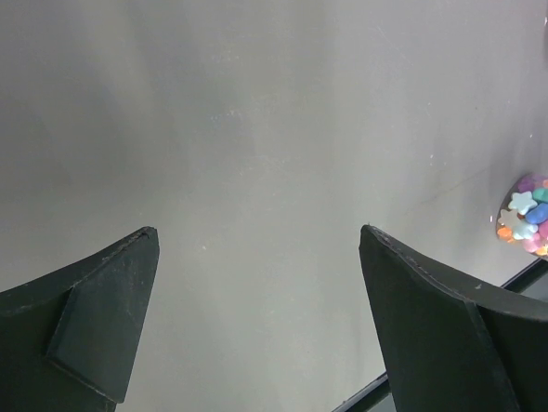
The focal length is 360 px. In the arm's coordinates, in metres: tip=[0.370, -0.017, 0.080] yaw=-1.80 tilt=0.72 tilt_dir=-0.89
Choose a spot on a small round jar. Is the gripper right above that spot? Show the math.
Small round jar: at (522, 221)
Spot straight below the gripper: (204, 191)
Gap right in the picture ≈ 0.328 m
Gap up in the picture ≈ -0.084 m
Picture right, in the arm's axes = (cos(yaw), sin(yaw)) = (cos(-1.80), sin(-1.80)) = (-0.227, -0.974)
Picture up, in the arm's axes = (-sin(yaw), cos(yaw)) = (0.974, -0.227)
Move = gap right × picture right + gap up × picture up = 0.328 × (-0.227, -0.974) + (-0.084) × (0.974, -0.227) = (-0.156, -0.300) m
Goal = tip + move = (0.370, -0.017) + (-0.156, -0.300) = (0.214, -0.317) m
Length of the move = √((-0.156)² + (-0.300)²) = 0.338 m
Lined up (within 0.02 m)? 0.338 ≥ 0.02, so no
